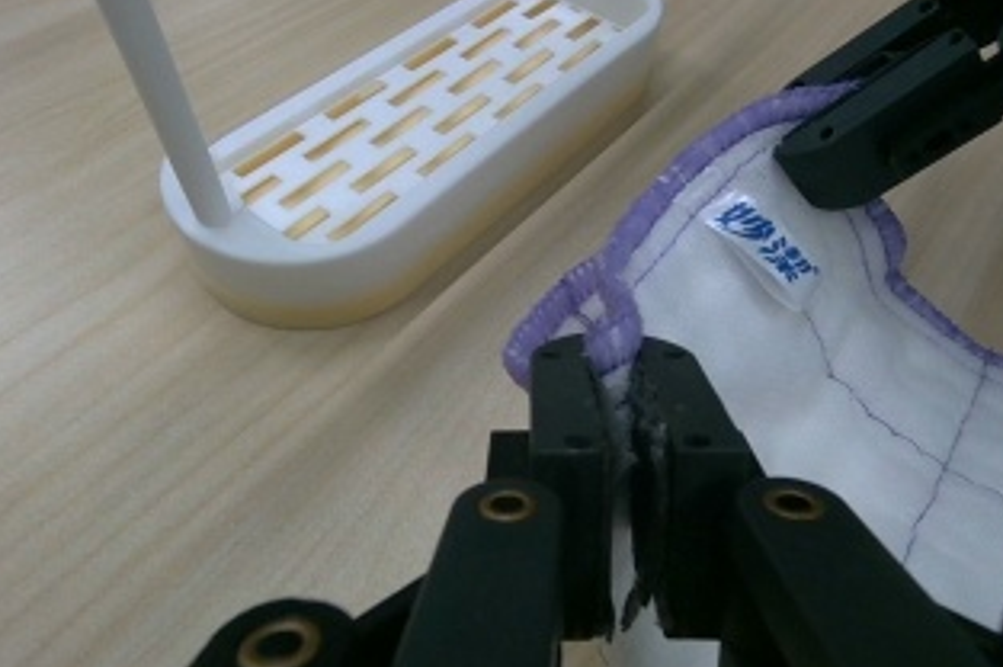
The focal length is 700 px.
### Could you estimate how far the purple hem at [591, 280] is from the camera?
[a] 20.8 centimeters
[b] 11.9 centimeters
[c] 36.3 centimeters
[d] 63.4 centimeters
[b] 11.9 centimeters

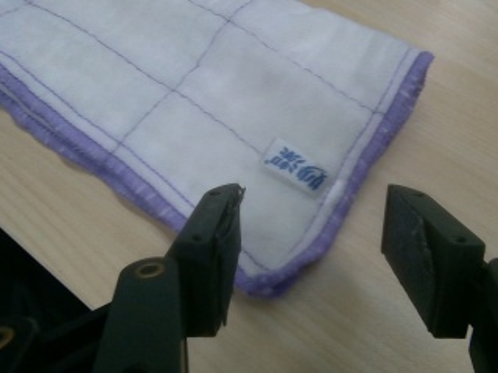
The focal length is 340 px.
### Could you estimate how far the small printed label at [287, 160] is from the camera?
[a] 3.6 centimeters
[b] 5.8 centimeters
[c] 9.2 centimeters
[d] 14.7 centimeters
[d] 14.7 centimeters

